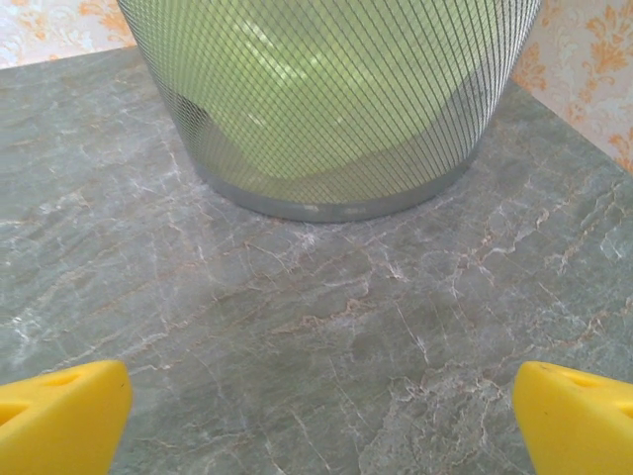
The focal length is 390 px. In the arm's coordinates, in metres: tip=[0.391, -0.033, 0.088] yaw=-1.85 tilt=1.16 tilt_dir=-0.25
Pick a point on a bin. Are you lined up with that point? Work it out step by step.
Bin: at (326, 110)
Spot straight below the gripper: (335, 447)
Offset right in the image ≈ 0.003 m
Offset up in the image ≈ 0.108 m
Image right, in the arm's axes = (cos(yaw), sin(yaw)) = (cos(-1.85), sin(-1.85)) = (-0.276, -0.961)
Image up, in the arm's axes = (-sin(yaw), cos(yaw)) = (0.961, -0.276)
Move = offset right × image right + offset up × image up = 0.003 × (-0.276, -0.961) + 0.108 × (0.961, -0.276) = (0.103, -0.033) m
Target = tip + move = (0.391, -0.033) + (0.103, -0.033) = (0.494, -0.066) m
Distance to move = √(0.103² + (-0.033)²) = 0.108 m
Lined up (within 0.02 m)? 0.108 ≥ 0.02, so no
